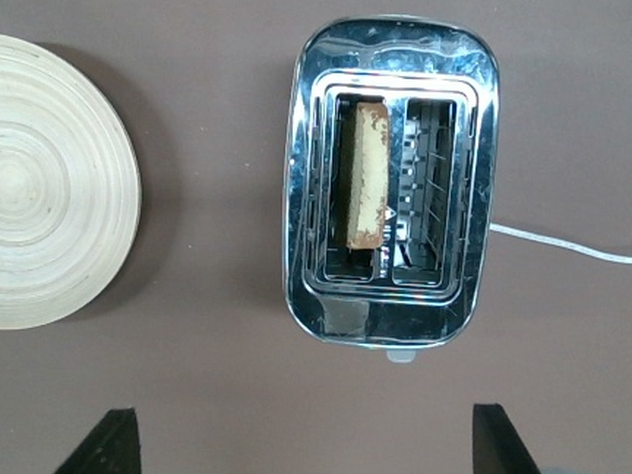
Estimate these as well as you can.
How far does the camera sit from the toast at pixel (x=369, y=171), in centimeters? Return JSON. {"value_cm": 37.7}
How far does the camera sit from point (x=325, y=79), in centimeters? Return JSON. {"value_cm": 40.2}
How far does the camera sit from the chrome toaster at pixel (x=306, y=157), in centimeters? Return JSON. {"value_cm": 41.4}
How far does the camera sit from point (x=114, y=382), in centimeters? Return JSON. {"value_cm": 66.1}
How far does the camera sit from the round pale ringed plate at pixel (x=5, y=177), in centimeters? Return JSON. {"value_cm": 61.1}
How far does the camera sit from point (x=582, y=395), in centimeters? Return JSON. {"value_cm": 62.3}
